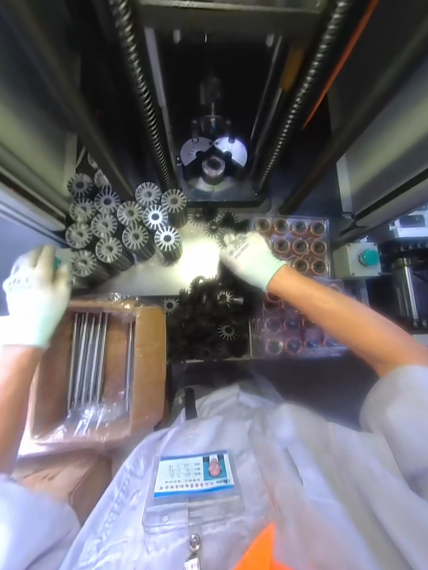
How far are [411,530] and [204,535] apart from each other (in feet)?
0.552

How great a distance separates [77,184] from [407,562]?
668mm

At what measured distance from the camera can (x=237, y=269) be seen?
0.397m

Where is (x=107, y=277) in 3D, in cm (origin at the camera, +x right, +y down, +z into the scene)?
(-25.3, -1.7, 50.0)

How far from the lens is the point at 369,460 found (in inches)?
8.17

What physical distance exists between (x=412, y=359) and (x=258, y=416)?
0.229 metres

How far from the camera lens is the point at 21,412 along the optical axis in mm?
296

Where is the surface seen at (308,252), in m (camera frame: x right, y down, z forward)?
(0.218, -0.075, 0.491)

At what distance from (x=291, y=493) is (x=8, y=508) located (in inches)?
10.87

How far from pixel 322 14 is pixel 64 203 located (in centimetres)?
48.5

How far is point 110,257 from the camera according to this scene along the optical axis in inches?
17.24

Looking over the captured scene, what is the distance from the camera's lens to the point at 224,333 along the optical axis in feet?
1.645

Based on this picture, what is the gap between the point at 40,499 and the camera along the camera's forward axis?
9.17 inches

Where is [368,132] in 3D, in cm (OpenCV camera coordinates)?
(36.0, -35.6, 49.8)

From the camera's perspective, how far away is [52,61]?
0.713ft

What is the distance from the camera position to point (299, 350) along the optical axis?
1.528 ft

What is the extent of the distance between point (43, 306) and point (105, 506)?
284 mm

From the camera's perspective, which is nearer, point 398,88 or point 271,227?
point 398,88

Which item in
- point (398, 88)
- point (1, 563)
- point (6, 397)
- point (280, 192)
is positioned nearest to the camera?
point (1, 563)

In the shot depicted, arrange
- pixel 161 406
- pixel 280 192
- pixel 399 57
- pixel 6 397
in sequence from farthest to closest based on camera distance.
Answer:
pixel 280 192 > pixel 161 406 > pixel 6 397 > pixel 399 57

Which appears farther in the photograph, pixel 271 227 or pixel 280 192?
pixel 280 192

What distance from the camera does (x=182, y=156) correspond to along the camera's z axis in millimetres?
464

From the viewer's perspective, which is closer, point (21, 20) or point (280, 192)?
point (21, 20)
